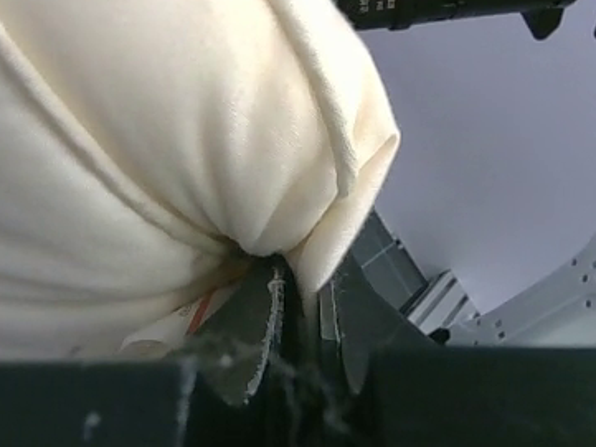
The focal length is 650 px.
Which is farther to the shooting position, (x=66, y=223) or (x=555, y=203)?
(x=555, y=203)

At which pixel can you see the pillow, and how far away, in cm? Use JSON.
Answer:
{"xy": [43, 94], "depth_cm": 10.4}

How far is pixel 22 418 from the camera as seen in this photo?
0.033 m

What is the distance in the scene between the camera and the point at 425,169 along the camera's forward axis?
874 millimetres

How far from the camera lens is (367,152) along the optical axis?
0.118 metres

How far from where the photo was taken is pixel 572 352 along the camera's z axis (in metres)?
0.035

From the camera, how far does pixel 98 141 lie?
11.0 cm

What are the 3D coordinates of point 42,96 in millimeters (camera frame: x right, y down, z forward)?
(-41, -20, 104)

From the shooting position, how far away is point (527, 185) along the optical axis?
32.92 inches

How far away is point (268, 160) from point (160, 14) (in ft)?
0.096

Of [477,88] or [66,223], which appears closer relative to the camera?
[66,223]

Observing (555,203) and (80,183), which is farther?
(555,203)

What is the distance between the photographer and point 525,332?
502mm

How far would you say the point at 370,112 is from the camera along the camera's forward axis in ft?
0.390

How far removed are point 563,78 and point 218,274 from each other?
0.725m

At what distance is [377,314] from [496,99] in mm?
756

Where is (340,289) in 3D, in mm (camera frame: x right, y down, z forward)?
(7, 10, 104)

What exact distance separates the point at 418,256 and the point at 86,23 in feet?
2.871
